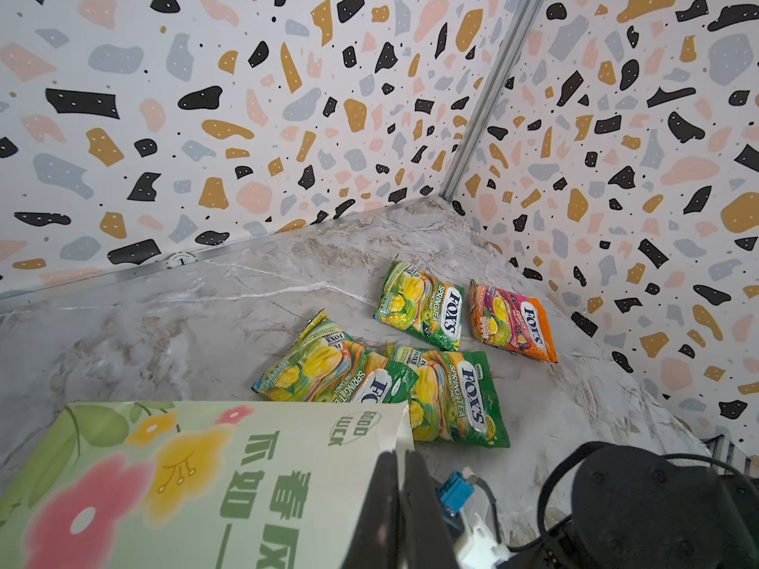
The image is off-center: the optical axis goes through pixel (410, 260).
Q: position of the green snack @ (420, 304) wrt camera, x right, y down, z forward, units inches?
A: (0.9, 1.5, 21.6)
